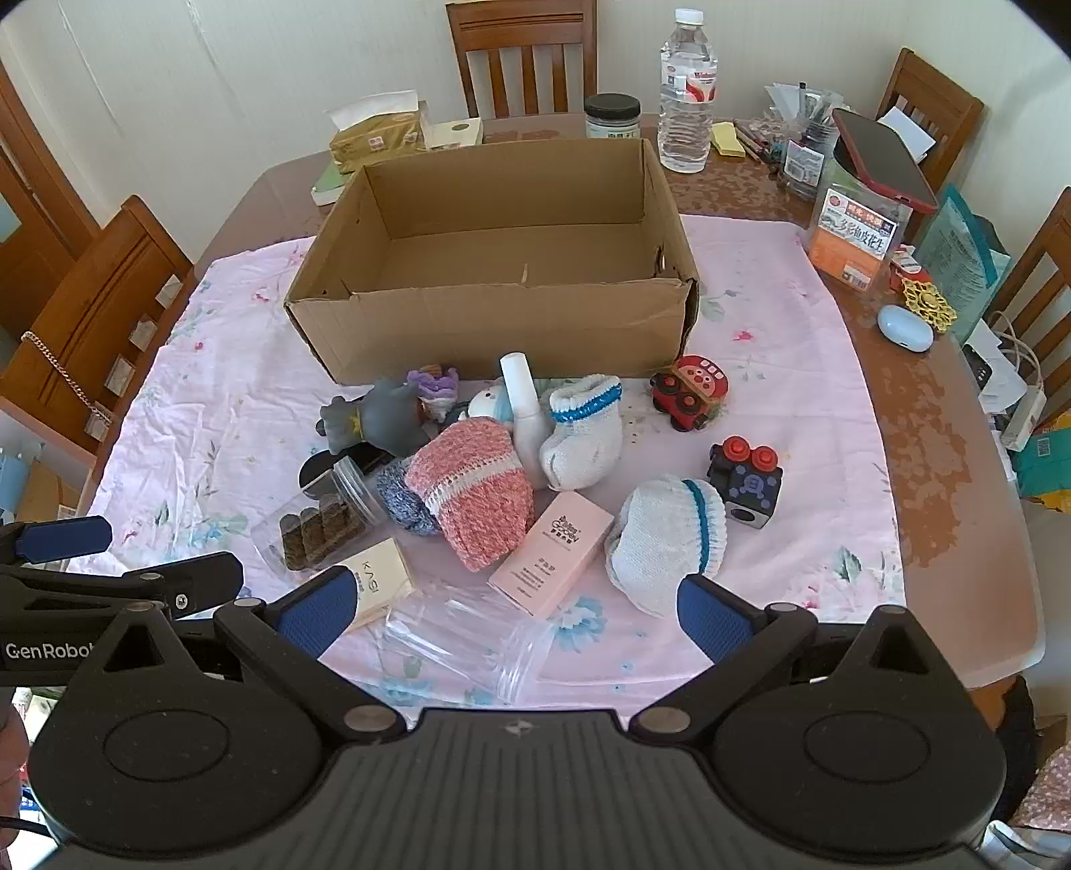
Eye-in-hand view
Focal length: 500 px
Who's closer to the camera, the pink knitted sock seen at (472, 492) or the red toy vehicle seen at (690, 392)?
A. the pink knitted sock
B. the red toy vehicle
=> A
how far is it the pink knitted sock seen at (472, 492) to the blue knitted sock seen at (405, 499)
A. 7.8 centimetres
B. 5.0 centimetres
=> B
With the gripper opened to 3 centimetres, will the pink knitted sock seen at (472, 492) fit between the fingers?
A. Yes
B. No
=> B
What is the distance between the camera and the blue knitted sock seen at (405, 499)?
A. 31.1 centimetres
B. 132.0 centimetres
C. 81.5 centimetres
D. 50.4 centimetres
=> A
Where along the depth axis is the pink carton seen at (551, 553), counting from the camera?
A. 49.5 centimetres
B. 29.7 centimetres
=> B
